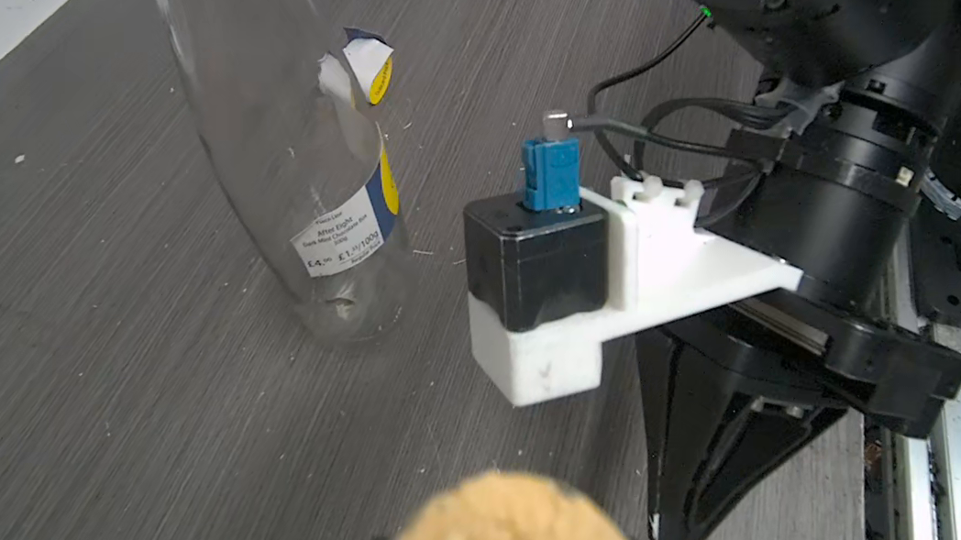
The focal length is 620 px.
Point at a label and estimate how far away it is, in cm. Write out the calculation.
Location: (344, 236)
Edge pixels: (308, 271), (394, 183)
Apparent size = √((394 − 308)² + (271 − 183)²) = 123 px
Real size ≈ 5.6 cm
Depth = focal length × real size ÷ apparent size = 620 × 5.6 ÷ 123 = 28.2 cm
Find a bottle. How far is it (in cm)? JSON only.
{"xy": [277, 99], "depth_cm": 23.5}
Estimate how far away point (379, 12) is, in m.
0.554
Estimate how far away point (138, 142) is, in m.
0.476
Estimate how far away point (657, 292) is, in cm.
16.3
